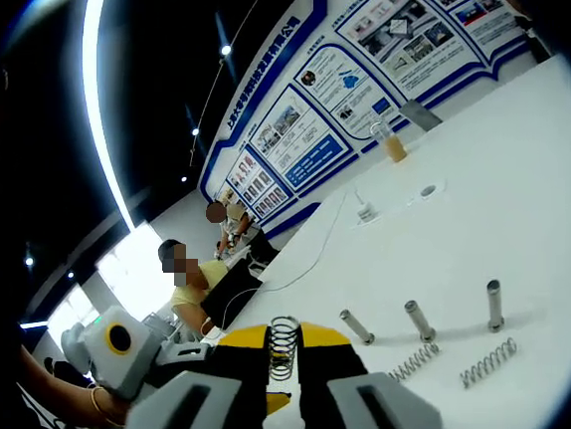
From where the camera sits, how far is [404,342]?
0.533 ft

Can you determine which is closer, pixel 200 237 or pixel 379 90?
pixel 379 90

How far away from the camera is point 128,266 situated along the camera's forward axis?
3.441m

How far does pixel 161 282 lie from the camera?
371.7 cm

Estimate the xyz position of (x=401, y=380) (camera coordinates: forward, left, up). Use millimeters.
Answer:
(125, -108, -152)

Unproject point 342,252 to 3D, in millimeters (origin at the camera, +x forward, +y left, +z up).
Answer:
(472, -134, -88)

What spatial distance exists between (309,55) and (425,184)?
6.898ft

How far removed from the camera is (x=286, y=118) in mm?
2432

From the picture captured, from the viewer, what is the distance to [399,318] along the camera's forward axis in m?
0.198

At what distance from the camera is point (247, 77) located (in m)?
2.301

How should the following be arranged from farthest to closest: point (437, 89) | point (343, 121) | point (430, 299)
1. point (343, 121)
2. point (437, 89)
3. point (430, 299)

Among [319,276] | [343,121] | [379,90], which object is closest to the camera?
[319,276]

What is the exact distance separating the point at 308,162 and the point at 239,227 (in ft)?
3.992

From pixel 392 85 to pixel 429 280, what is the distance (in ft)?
6.647

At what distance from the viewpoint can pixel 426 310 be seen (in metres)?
0.175

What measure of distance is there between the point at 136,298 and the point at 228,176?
320.1 cm

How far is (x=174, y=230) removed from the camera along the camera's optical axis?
4.352 meters

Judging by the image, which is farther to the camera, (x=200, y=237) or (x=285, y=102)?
(x=200, y=237)

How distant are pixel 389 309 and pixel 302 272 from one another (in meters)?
0.337

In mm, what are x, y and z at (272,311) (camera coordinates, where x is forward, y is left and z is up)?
(473, 33, -235)

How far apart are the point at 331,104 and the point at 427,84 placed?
3.461 feet

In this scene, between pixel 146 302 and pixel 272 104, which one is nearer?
pixel 272 104

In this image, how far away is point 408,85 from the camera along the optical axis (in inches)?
55.86
